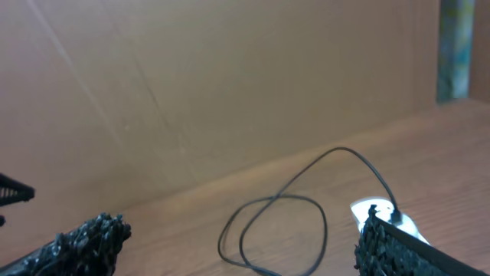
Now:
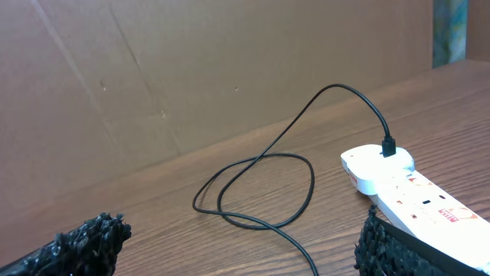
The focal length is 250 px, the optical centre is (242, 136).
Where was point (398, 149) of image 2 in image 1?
[404, 218]
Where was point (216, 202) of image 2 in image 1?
[238, 245]
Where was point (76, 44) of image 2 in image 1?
[101, 88]
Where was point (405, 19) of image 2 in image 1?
[411, 62]
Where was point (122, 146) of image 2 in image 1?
[142, 177]
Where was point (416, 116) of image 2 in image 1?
[420, 163]
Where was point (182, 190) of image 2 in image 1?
[204, 228]
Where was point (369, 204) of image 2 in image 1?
hidden
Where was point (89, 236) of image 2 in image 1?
on the gripper
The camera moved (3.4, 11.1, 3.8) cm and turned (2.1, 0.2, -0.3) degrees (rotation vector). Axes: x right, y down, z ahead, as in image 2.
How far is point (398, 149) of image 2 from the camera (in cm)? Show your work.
Same point in image 1: (404, 218)
Lens distortion: small
Without the rotation = (404, 218) rotated by (-2.1, -0.2, 0.3) degrees = (404, 229)
Shift in y = 229 - 149 = 80 px
Pixels from centre = 229 - 136 = 93 px
Depth = (focal length × move down - pixels from centre × move ahead) / shift = (250 × 11.1 - 93 × 3.8) / 80 = (2775 - 353.4) / 80 = 2421.6 / 80 = 30.3 cm
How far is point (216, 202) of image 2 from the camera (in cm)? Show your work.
Same point in image 1: (238, 245)
Lens distortion: small
Without the rotation = (238, 245) rotated by (-2.1, -0.2, 0.3) degrees = (236, 256)
Shift in y = 256 - 202 = 54 px
Pixels from centre = 256 - 136 = 120 px
Depth = (focal length × move down - pixels from centre × move ahead) / shift = (250 × 11.1 - 120 × 3.8) / 54 = (2775 - 456) / 54 = 2319 / 54 = 42.9 cm
